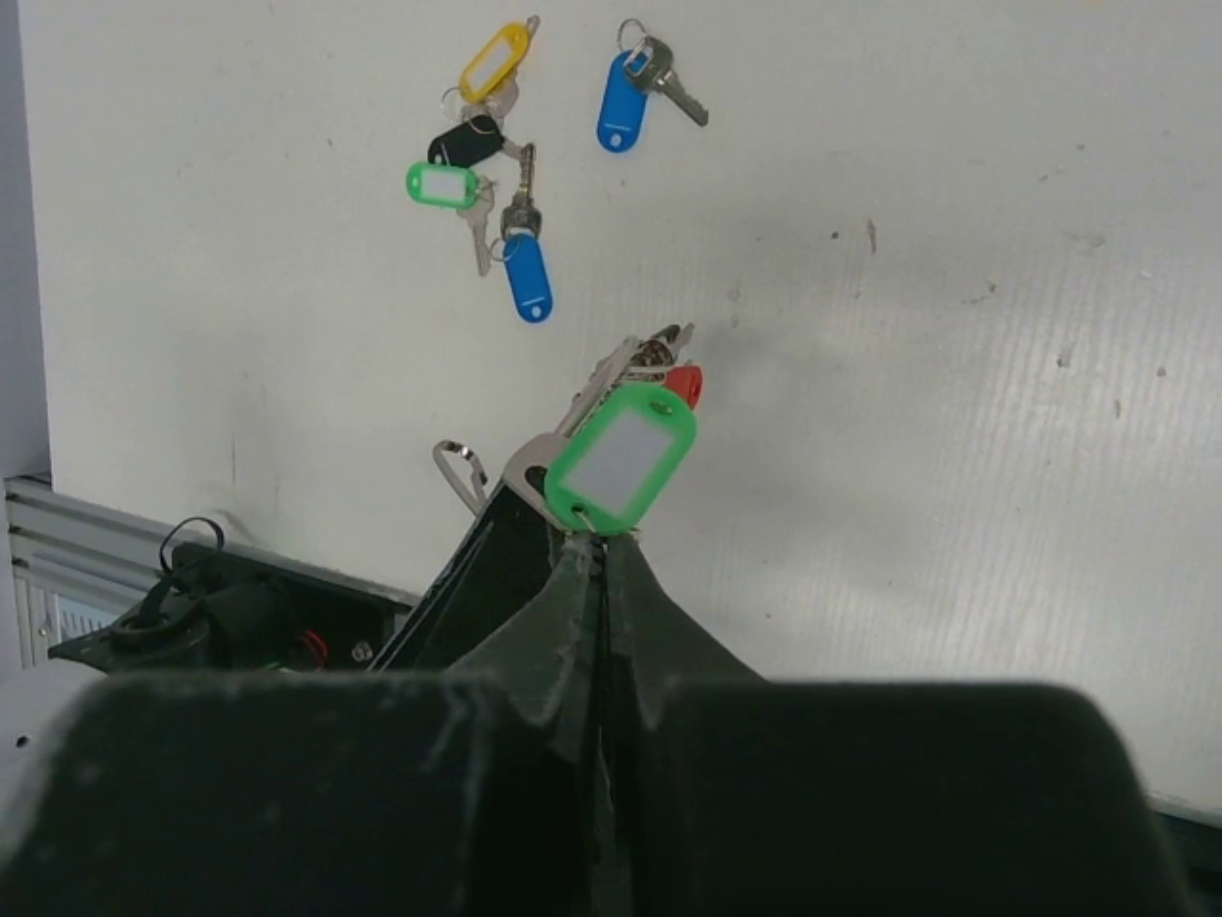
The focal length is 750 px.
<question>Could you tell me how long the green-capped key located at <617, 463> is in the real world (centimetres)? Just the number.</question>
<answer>3.9</answer>
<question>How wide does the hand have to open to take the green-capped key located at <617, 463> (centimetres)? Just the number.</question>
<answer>2.2</answer>
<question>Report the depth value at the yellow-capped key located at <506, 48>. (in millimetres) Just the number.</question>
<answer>390</answer>
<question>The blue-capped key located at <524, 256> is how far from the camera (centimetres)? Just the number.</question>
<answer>40.4</answer>
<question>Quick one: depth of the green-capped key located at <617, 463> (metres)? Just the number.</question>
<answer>0.164</answer>
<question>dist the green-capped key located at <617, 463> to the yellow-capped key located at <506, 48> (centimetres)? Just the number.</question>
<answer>32.0</answer>
